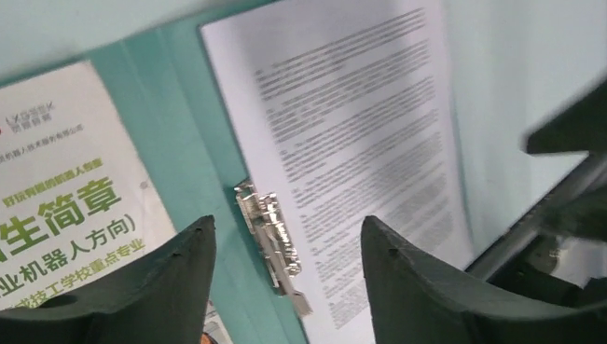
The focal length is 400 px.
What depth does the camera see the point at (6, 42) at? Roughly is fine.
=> Approximately 7 in.
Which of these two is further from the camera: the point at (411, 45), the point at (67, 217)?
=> The point at (411, 45).
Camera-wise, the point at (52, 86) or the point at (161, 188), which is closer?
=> The point at (52, 86).
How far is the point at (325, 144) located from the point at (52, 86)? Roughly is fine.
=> Approximately 7 in.
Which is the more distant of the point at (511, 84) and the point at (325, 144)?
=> The point at (511, 84).
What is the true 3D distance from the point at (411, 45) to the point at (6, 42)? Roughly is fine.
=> Approximately 11 in.
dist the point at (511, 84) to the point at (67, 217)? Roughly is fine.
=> Approximately 16 in.
